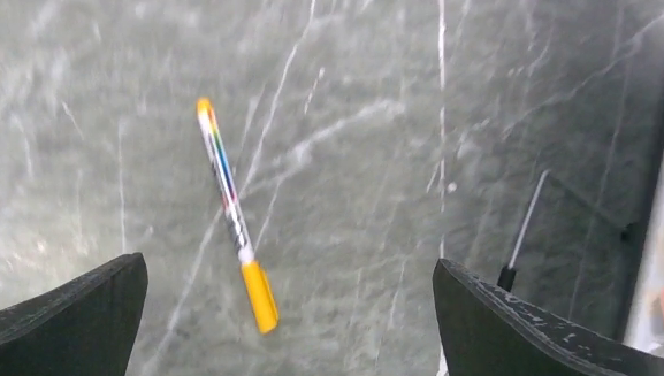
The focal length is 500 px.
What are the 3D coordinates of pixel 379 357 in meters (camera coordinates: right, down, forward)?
(0.031, 0.112, 0.326)

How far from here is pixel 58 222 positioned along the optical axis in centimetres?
26.2

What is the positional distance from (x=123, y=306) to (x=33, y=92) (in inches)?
7.79

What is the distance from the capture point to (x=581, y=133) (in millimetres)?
445

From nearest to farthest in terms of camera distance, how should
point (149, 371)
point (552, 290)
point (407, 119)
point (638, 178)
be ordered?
point (149, 371)
point (407, 119)
point (552, 290)
point (638, 178)

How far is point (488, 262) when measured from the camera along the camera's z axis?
1.236 ft

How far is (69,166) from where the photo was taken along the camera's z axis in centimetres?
27.0

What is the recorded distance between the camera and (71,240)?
263mm

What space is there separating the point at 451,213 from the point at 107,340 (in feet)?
0.956

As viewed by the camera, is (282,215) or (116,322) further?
(282,215)

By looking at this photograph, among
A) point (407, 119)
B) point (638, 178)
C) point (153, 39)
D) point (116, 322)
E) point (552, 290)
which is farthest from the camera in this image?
point (638, 178)

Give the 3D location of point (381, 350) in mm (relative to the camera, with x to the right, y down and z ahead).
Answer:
(33, 108, 327)

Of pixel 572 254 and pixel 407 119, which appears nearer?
pixel 407 119

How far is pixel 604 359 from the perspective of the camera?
0.079m

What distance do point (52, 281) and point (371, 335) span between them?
195 mm

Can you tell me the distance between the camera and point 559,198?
0.419m

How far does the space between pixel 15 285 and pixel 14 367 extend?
202mm

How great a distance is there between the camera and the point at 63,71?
278 millimetres

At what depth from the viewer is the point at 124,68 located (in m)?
0.293

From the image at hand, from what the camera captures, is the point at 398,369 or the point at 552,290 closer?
the point at 398,369

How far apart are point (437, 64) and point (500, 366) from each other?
12.76 inches

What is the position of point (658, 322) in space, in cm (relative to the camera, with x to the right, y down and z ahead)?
(28.3, 11.7, 43.6)

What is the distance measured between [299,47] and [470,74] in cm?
14.5
